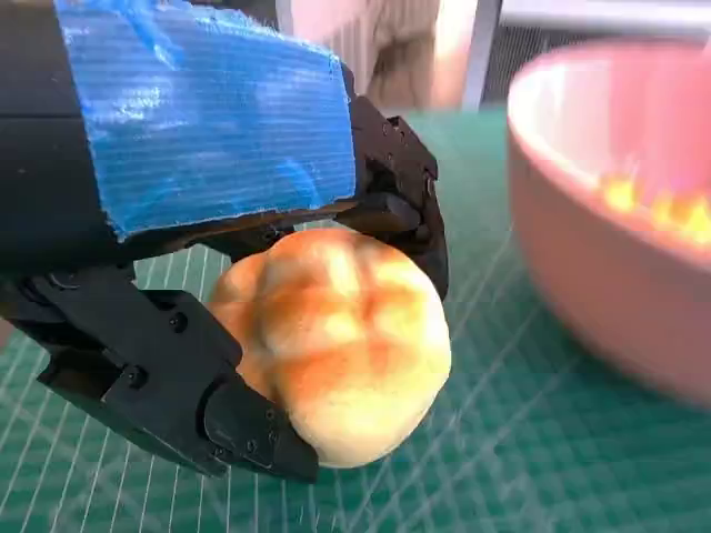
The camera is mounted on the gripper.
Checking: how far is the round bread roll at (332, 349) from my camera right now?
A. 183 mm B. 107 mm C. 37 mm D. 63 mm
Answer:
B
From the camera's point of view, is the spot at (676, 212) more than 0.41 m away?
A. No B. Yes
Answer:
A
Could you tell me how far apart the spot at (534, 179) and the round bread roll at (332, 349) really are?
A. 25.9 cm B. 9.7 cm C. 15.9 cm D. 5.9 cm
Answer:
B
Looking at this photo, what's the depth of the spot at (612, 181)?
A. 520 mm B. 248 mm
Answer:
B
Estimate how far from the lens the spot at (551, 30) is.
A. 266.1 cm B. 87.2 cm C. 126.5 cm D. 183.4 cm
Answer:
B
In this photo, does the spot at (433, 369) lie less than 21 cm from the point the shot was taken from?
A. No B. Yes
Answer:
B
